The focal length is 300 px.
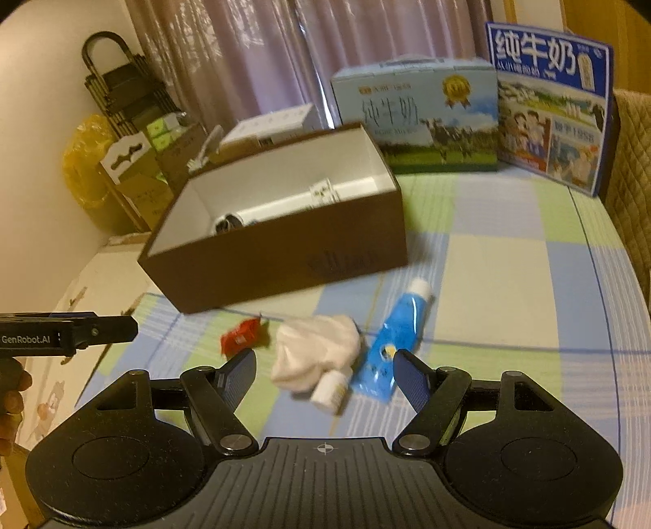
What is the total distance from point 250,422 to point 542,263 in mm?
410

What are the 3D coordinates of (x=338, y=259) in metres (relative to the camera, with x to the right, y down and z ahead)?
(0.016, -0.028, 0.372)

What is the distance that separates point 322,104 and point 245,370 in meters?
1.547

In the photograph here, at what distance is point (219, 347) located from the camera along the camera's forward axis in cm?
37.9

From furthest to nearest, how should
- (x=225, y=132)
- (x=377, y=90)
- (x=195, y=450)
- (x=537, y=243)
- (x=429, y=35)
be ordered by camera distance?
(x=225, y=132)
(x=429, y=35)
(x=377, y=90)
(x=537, y=243)
(x=195, y=450)

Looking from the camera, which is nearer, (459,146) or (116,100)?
(459,146)

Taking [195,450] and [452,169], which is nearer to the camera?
[195,450]

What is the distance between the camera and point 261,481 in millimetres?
46

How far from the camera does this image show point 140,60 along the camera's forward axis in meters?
1.308

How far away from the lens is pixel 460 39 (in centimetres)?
86.8

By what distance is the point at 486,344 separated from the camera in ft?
0.942

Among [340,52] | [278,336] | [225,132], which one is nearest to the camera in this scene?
[278,336]

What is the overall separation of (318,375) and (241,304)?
0.185m

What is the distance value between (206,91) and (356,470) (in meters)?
1.963

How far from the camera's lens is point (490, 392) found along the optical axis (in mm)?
78

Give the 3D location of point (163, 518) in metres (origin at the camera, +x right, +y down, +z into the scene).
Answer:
(-0.026, 0.038, 0.033)

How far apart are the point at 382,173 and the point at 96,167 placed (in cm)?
143.8

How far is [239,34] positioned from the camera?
1.145m

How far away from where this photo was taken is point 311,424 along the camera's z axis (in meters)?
0.281

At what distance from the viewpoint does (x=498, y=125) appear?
0.451 meters

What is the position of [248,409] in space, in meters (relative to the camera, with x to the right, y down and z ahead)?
(-0.084, 0.140, 0.307)

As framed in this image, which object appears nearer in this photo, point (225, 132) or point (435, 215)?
point (435, 215)

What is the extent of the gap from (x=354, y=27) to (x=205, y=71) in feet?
2.949
